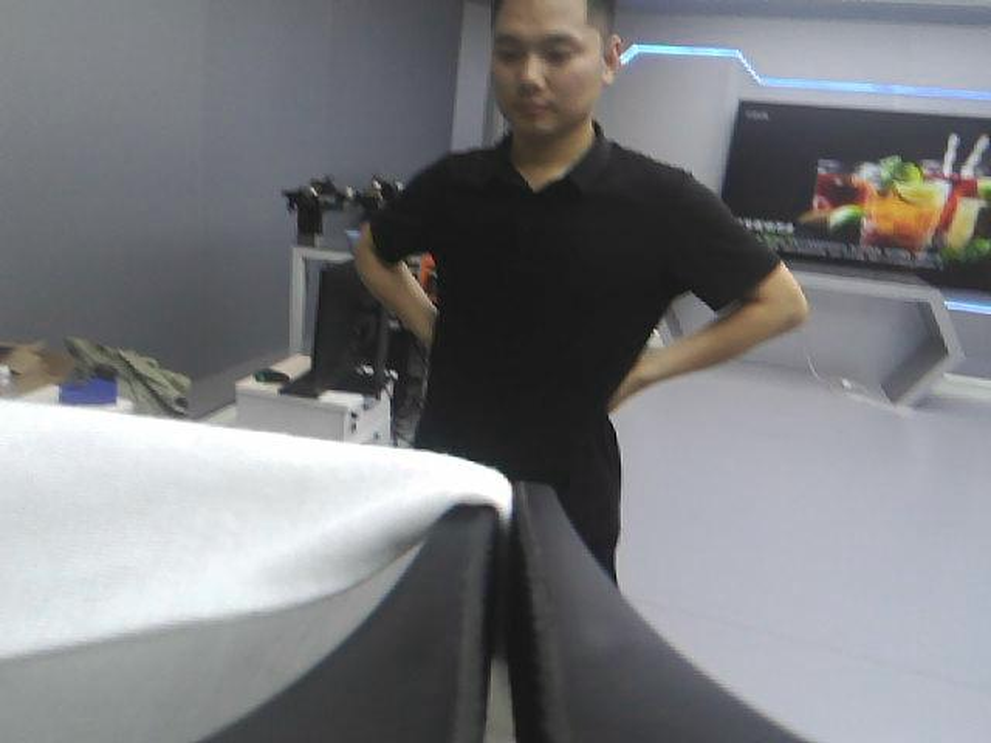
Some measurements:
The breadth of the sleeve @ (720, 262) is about 13.2 centimetres.
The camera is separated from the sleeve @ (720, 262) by 97.4 centimetres.
